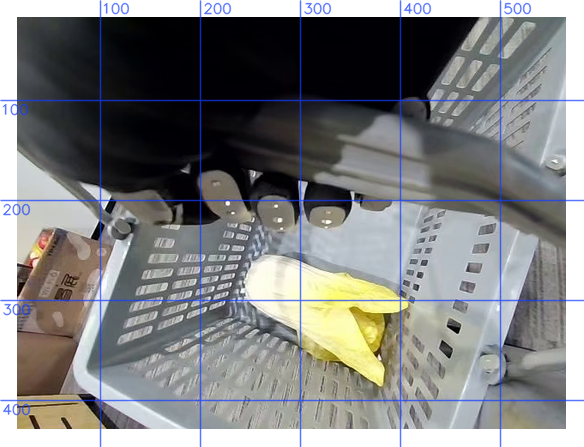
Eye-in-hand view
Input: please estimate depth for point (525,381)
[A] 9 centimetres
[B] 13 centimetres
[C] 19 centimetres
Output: B
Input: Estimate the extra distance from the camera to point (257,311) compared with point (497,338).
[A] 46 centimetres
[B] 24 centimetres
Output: B
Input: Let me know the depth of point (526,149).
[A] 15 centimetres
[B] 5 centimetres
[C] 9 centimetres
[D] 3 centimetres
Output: A
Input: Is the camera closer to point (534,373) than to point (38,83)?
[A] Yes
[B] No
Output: B
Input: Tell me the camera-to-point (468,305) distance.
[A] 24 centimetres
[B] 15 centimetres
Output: B
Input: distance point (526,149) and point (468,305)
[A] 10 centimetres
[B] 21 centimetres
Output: A
